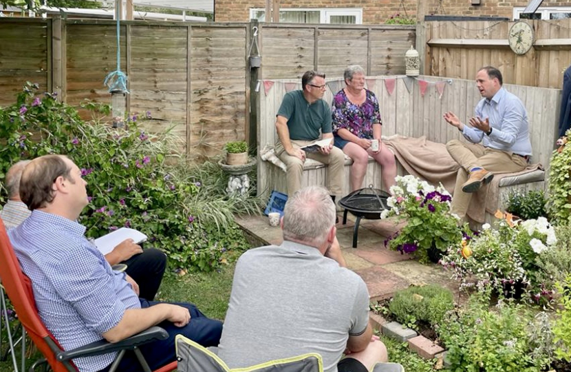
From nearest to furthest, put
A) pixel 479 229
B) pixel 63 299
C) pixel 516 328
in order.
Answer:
1. pixel 63 299
2. pixel 516 328
3. pixel 479 229

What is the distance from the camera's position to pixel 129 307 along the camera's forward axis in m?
3.09

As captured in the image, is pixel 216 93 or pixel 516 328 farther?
pixel 216 93

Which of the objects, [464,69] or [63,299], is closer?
[63,299]

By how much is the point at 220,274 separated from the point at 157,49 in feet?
8.70

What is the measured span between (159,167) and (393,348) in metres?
2.72

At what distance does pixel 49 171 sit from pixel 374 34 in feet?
19.0

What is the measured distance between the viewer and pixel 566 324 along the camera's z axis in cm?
329

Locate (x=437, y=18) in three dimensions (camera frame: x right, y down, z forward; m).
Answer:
(2.18, -2.41, 10.29)

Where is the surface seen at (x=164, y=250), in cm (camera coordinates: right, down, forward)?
(-92, 49, 539)

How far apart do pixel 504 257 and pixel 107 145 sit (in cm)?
300

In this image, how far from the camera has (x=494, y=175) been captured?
6.07 m

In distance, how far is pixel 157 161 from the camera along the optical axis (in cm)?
550

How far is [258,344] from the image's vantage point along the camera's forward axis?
2477 millimetres

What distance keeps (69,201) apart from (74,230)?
128 millimetres

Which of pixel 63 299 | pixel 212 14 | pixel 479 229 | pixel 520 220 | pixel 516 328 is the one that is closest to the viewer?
pixel 63 299

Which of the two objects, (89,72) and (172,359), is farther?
(89,72)

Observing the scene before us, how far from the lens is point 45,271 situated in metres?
2.72

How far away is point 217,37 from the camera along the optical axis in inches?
286

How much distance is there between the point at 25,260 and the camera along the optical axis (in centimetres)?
281

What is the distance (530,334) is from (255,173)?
12.9 feet

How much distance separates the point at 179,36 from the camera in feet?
23.1

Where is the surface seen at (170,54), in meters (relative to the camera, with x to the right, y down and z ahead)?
(-1.13, -1.30, 7.04)
